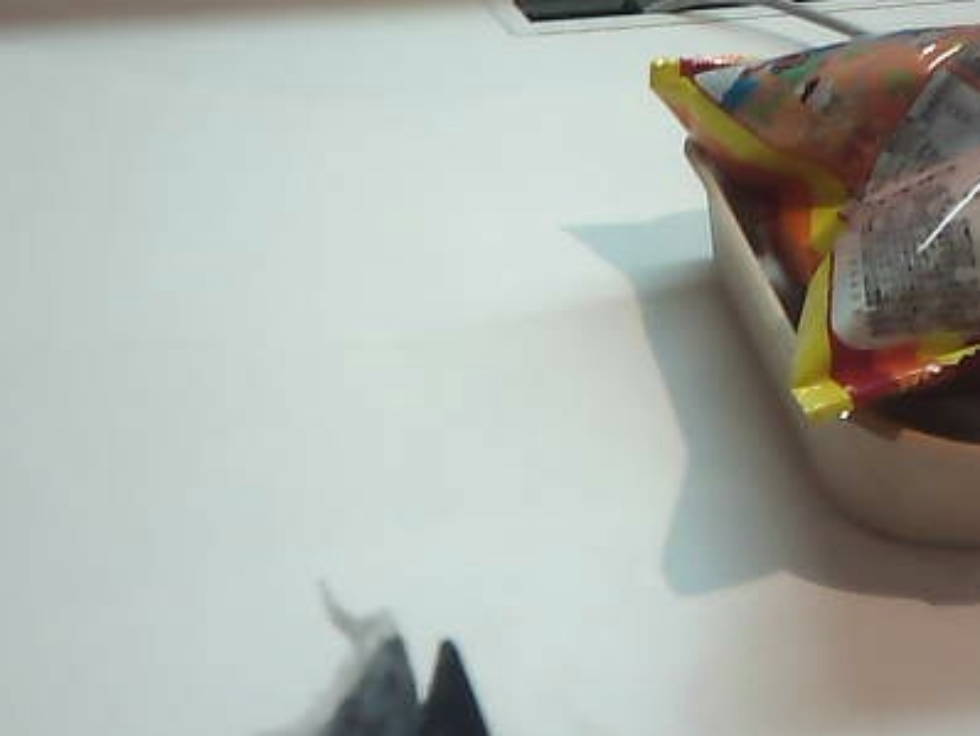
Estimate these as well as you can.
- Is 48 cm more than the distance from the fingertips to the beige pulp-fibre box @ 946,481? Return a boolean.
- True
